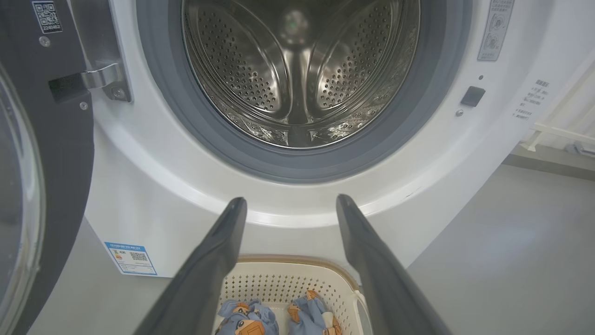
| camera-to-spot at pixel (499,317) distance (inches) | 20 |
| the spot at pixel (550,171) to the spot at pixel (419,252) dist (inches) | 52 |
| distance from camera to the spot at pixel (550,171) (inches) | 45 |
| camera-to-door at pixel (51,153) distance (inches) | 7 |
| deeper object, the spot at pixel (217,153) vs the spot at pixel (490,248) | spot at pixel (490,248) |
